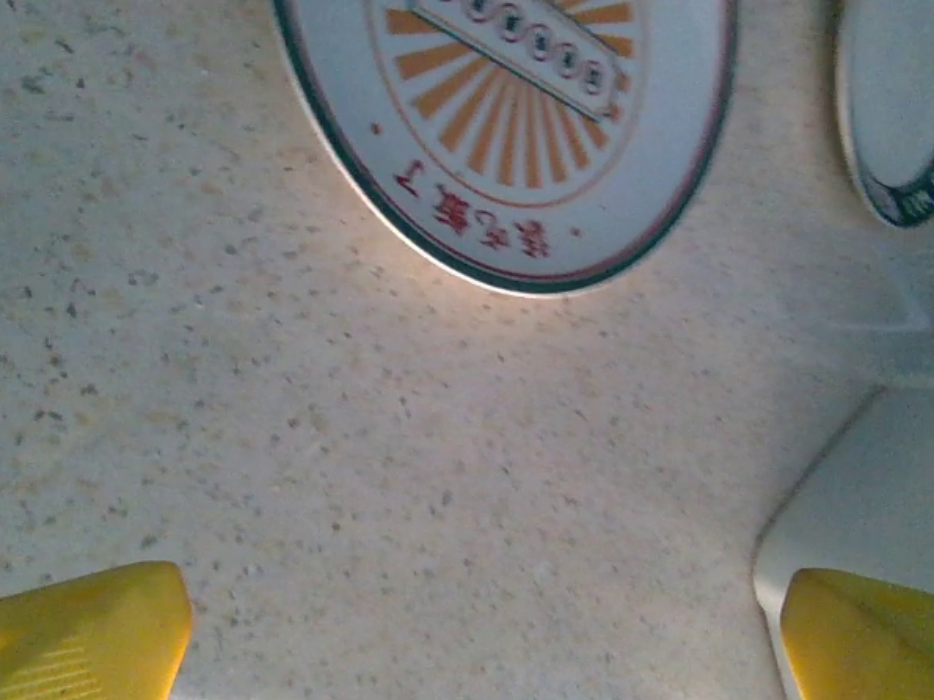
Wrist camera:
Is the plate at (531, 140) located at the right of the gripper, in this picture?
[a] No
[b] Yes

b

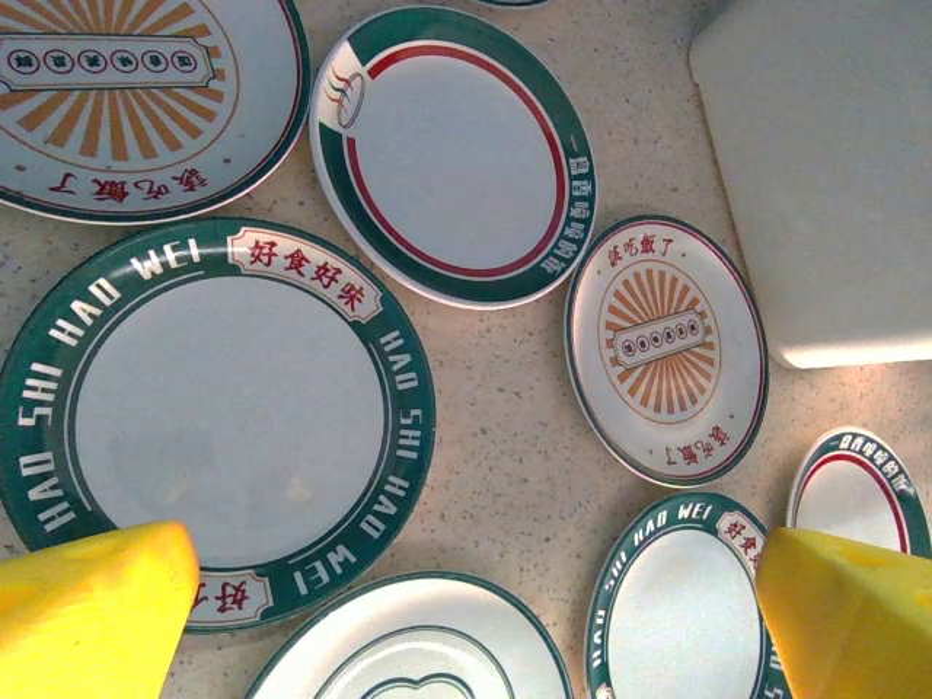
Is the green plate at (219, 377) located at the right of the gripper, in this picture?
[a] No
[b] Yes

a

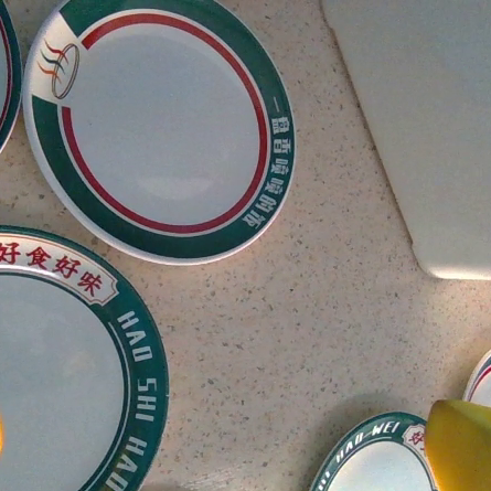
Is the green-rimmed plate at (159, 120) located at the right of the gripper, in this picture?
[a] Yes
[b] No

b

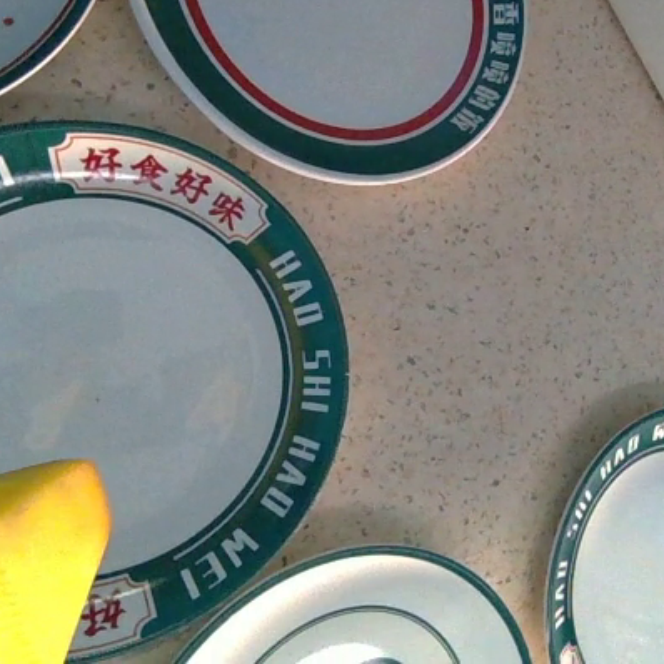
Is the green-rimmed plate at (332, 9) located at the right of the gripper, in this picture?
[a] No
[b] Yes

a

